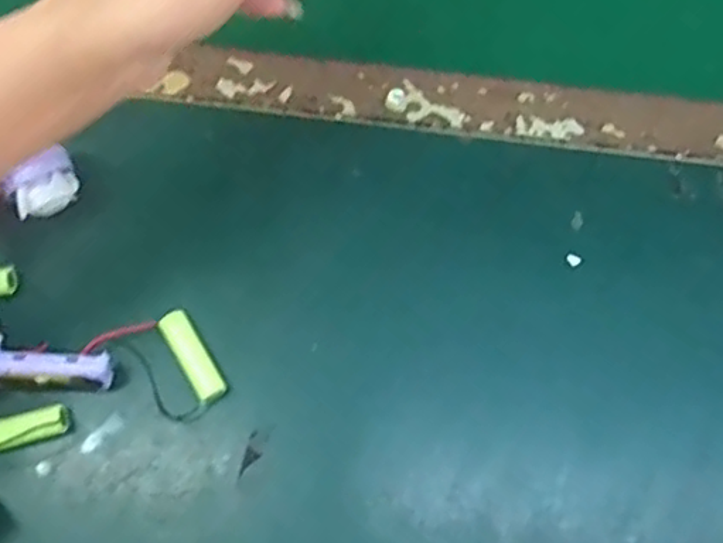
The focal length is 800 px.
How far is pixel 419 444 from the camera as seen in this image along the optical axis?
1.397ft

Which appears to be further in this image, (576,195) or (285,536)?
(576,195)

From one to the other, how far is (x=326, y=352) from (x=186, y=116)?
0.171m

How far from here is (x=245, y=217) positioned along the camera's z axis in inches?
18.96

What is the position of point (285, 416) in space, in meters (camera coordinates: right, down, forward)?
(-0.039, 0.076, 0.435)

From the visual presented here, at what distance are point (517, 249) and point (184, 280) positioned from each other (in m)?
0.191

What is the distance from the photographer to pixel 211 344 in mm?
451

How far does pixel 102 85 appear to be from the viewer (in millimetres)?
348

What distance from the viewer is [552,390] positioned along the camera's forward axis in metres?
0.436

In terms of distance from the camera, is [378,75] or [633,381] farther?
[378,75]

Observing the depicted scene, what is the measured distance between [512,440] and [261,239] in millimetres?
183

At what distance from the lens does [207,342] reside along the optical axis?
0.450 meters

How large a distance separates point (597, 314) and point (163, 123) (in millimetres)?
282

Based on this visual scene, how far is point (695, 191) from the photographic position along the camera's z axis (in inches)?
18.47

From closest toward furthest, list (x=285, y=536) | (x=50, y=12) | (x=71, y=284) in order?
1. (x=50, y=12)
2. (x=285, y=536)
3. (x=71, y=284)

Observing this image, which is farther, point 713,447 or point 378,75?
point 378,75

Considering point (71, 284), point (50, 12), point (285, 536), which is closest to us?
point (50, 12)

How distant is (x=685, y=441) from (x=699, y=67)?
336 millimetres

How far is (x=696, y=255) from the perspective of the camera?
0.457 metres

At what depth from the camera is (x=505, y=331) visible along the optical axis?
446 millimetres

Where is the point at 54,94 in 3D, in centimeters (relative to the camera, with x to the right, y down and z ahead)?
(-12.6, -7.3, 33.8)

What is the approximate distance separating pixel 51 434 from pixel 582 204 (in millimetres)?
313

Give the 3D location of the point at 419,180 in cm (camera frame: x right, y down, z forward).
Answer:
(3.5, -5.5, 47.7)
